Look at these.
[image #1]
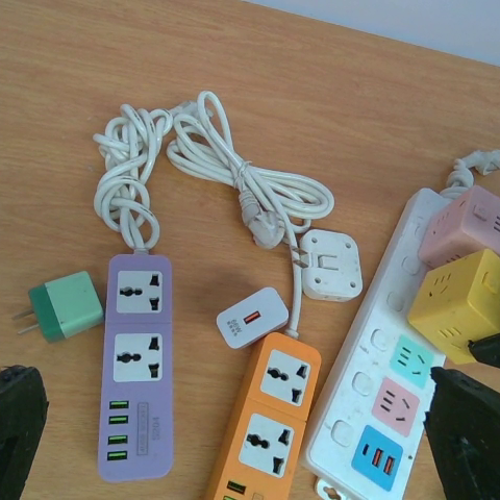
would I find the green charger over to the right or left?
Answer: Left
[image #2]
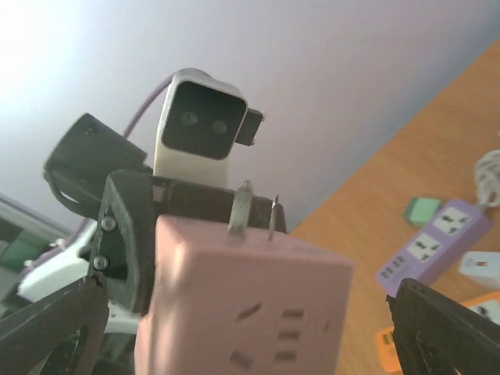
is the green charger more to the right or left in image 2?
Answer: Right
